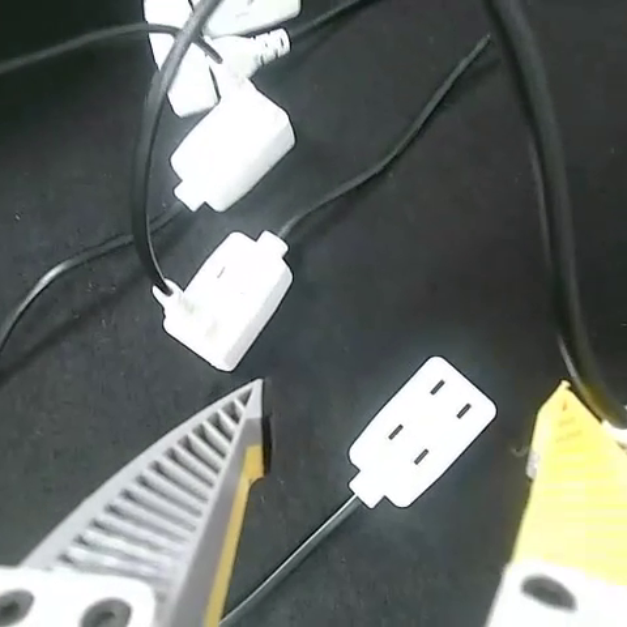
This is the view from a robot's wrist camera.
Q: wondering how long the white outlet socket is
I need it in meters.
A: 0.057 meters.
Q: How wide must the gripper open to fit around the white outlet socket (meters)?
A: 0.030 meters.
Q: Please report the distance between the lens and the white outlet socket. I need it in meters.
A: 0.213 meters.
